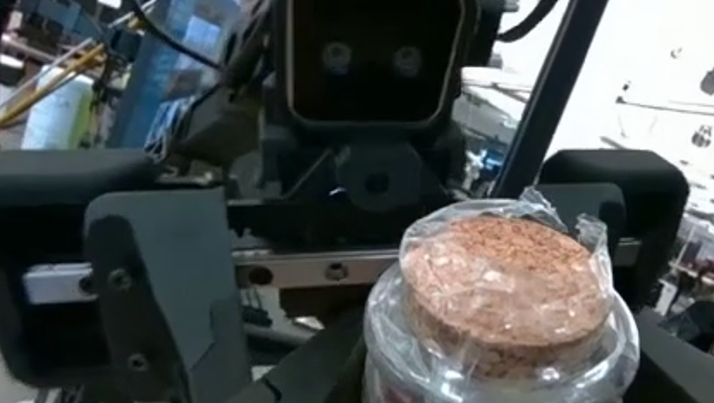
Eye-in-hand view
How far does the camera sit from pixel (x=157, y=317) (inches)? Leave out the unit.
4.8
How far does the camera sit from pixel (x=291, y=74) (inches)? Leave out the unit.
5.7
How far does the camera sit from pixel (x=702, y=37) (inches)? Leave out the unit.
140.5
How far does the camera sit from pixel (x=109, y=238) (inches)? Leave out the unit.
4.7
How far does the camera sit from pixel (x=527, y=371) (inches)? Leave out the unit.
2.6
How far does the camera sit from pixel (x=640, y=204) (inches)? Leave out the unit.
5.7
